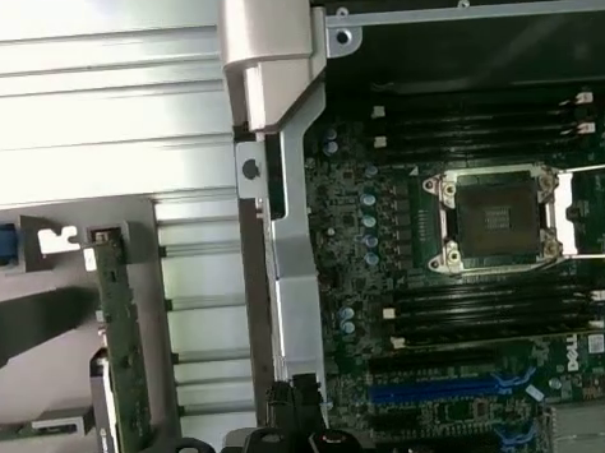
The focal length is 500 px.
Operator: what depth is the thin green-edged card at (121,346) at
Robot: 29.6 cm or so.
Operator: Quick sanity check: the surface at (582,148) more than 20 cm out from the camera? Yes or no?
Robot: yes
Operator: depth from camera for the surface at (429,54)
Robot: I'd estimate 26.7 cm.
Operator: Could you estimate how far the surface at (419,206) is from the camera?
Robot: I'd estimate 36.2 cm.
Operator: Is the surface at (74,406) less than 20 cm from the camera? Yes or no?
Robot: no
